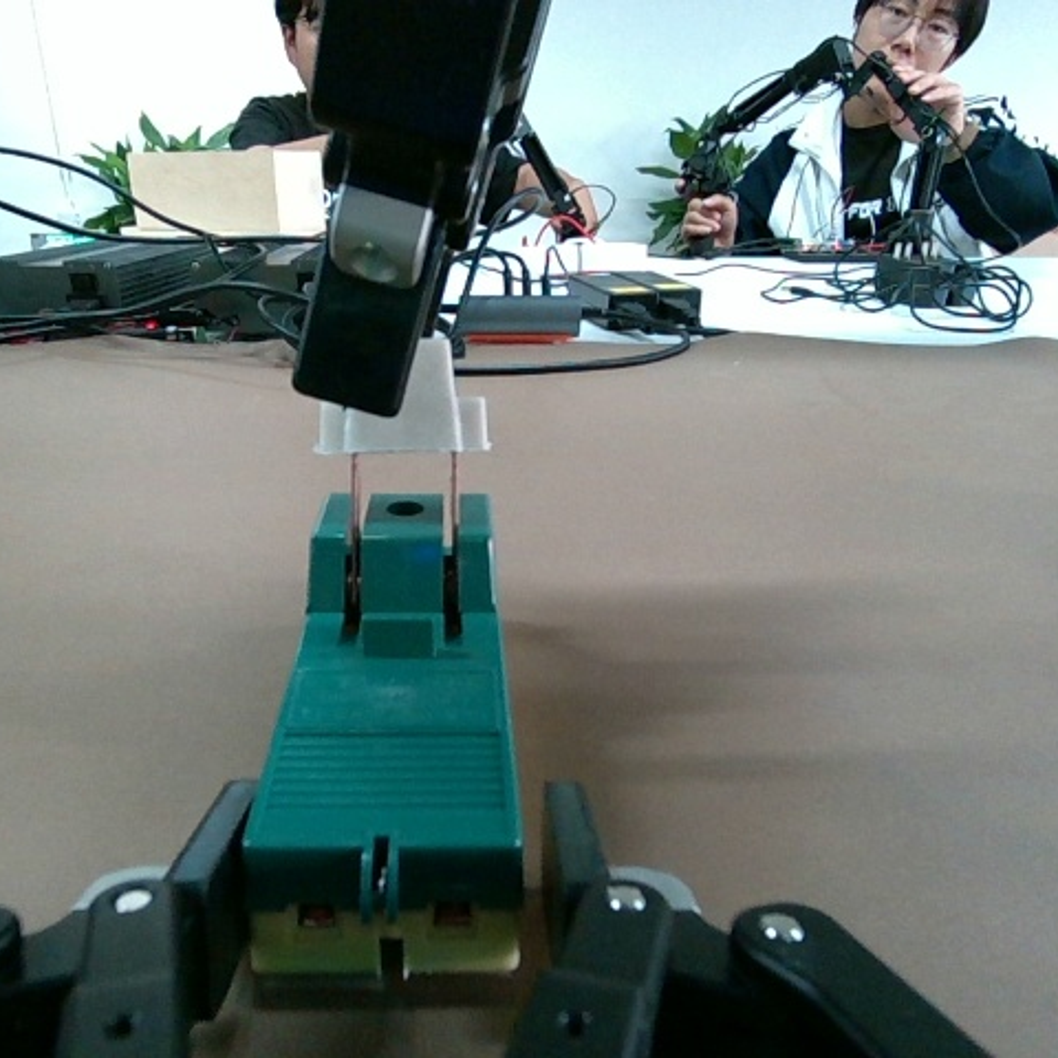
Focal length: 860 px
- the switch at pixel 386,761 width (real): 4.2 centimetres.
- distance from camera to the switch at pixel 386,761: 14.6 centimetres.
